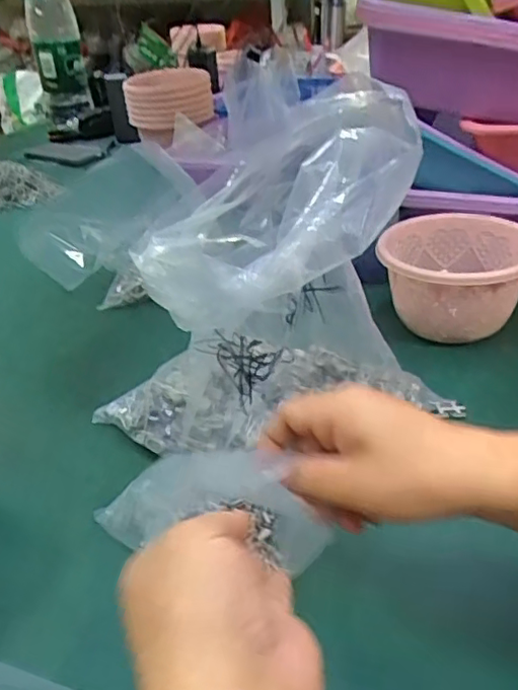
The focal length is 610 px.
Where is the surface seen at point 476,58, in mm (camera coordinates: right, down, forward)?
(208, -271, 599)

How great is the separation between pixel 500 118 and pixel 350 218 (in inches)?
14.51

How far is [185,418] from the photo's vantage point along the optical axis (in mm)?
495

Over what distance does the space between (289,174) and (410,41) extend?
0.252m

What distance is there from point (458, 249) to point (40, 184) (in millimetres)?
756

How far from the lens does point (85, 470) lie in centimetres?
49.4

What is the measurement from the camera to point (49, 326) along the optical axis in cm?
71.8

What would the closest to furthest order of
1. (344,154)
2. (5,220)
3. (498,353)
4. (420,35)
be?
(344,154)
(498,353)
(420,35)
(5,220)

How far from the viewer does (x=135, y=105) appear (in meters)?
1.135

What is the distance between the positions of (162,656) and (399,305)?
0.476m

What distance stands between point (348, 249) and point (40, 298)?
0.517m

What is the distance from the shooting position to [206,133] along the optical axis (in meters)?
1.105

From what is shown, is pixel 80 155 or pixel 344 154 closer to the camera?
pixel 344 154

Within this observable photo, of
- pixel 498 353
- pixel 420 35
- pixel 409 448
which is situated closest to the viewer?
pixel 409 448

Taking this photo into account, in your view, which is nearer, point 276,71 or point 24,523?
point 24,523

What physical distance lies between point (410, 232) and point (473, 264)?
3.04 inches

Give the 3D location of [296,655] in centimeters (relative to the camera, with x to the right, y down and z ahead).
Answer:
(1.3, 10.5, 20.1)

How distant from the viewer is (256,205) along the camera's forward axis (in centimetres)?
52.2

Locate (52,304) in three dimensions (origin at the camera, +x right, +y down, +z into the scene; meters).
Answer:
(-0.248, -0.047, 0.756)

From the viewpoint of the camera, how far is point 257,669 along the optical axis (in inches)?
7.19

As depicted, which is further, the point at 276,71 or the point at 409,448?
the point at 276,71

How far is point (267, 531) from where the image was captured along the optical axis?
40.5 cm

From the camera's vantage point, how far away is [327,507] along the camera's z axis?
12.13 inches
